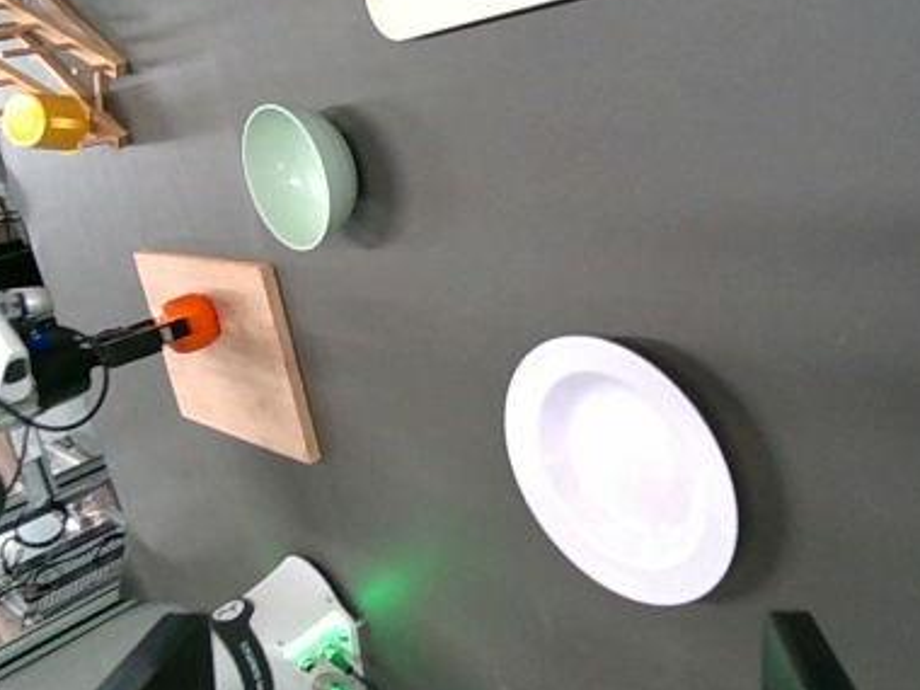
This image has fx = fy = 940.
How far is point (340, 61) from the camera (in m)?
0.822
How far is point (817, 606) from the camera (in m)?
0.651
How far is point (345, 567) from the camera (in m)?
1.144
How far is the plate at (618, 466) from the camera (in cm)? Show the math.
Real size ≈ 21.8 cm
Edge pixels: (528, 354), (712, 585)
Size in the image = √((712 − 528)² + (585 − 354)²) = 295 px
Depth = focal length × real size / size in the image = 940 × 21.8 / 295 = 69.5 cm
